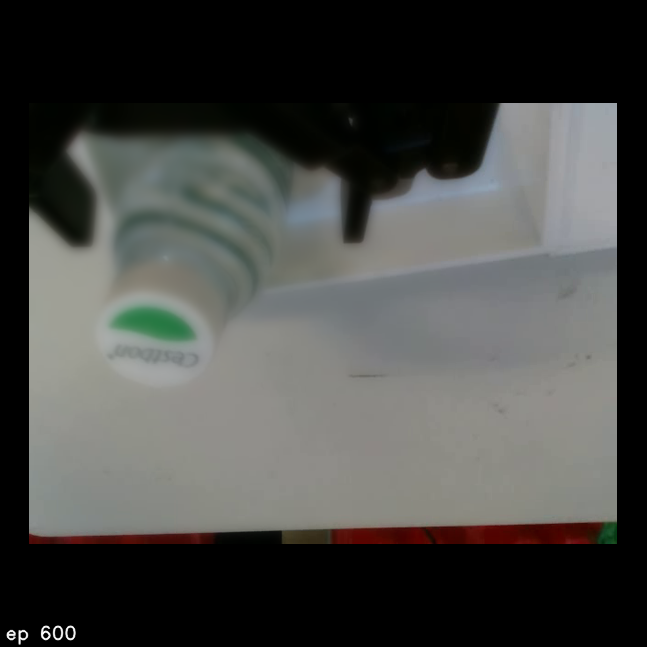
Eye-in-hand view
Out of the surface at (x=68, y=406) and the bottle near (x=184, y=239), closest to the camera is the bottle near (x=184, y=239).
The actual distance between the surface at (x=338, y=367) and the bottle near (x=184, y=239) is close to 24.0 centimetres.
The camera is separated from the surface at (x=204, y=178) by 18.2 centimetres.
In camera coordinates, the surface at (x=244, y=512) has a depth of 47.2 centimetres.
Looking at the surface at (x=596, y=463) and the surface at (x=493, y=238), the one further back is the surface at (x=596, y=463).
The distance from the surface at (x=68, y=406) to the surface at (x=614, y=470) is 42.7 centimetres.
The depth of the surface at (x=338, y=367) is 39.3 centimetres.
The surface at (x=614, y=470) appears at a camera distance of 45.3 centimetres.
